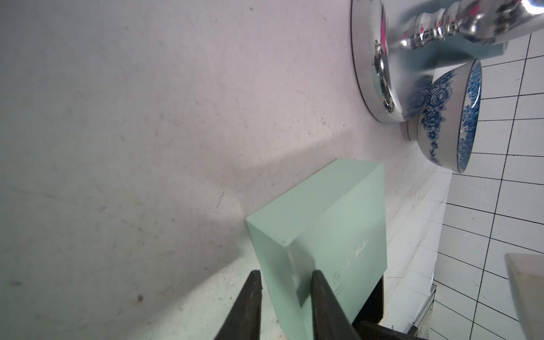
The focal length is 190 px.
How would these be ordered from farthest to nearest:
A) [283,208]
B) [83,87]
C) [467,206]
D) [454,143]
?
[467,206] > [454,143] > [283,208] > [83,87]

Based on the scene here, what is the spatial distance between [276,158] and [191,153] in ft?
0.161

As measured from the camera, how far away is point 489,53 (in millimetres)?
208

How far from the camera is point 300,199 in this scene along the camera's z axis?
0.110 m

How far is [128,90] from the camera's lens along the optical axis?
6.7 cm

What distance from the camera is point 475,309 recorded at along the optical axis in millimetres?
516

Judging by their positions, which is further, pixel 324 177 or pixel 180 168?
pixel 324 177

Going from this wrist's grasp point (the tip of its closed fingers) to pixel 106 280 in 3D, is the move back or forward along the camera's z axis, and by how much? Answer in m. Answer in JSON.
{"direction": "back", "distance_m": 0.024}

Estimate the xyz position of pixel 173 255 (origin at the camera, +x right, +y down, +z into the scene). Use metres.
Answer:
(-0.045, 0.036, 0.085)

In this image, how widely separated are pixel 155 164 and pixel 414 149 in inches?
12.82

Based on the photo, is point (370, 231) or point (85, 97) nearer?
point (85, 97)

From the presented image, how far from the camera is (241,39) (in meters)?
0.092

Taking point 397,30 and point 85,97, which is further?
point 397,30

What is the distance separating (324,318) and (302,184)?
7.2 centimetres

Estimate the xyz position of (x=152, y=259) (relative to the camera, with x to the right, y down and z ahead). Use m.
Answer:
(-0.052, 0.036, 0.080)

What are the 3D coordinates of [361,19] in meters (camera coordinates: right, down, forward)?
(0.065, -0.105, 0.142)

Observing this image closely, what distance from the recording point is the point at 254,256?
0.114 metres

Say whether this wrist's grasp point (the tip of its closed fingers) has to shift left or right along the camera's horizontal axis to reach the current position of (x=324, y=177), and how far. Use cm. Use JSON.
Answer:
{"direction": "right", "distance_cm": 3.3}

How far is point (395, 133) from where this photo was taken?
0.226 metres

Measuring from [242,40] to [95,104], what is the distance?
0.215 ft

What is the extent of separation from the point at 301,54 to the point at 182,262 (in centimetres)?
12.6

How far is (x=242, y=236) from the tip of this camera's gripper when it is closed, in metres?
0.027

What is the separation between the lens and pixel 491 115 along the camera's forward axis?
0.508m

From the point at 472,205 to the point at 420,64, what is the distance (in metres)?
0.547

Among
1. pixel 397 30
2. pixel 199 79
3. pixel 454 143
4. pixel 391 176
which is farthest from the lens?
pixel 391 176

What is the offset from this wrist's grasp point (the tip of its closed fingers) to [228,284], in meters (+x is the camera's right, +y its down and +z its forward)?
(-0.026, 0.009, 0.010)

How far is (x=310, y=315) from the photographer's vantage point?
0.314 ft
